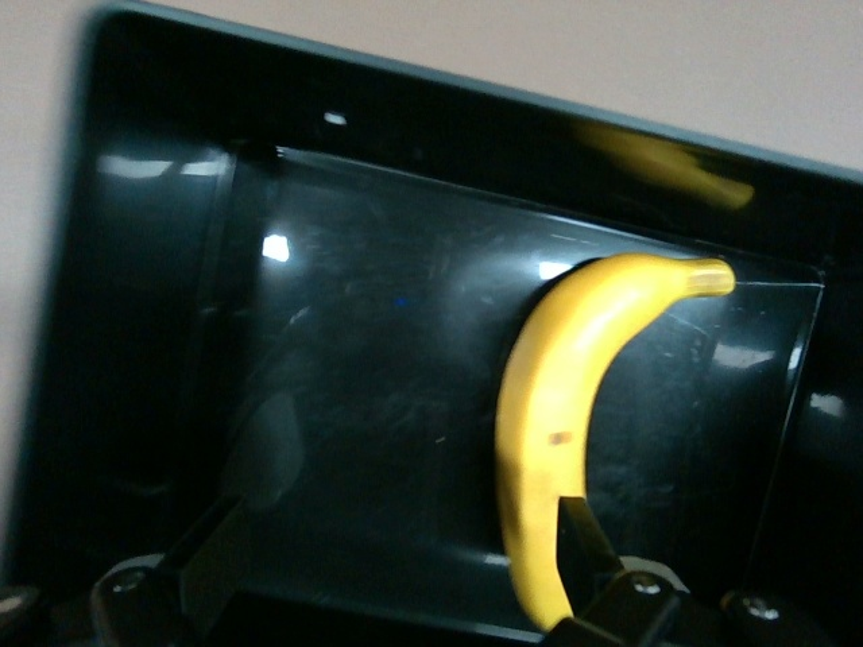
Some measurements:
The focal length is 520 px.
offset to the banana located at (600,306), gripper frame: right: 8.0 cm, up: 6.7 cm, forward: 6.2 cm
